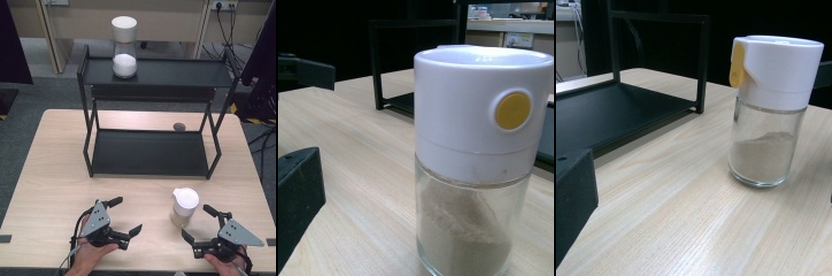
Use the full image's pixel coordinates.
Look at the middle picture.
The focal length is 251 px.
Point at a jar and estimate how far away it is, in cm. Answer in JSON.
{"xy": [476, 167], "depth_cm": 10.7}
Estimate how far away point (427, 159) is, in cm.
12.0
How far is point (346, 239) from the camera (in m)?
0.187
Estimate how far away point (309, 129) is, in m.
0.368
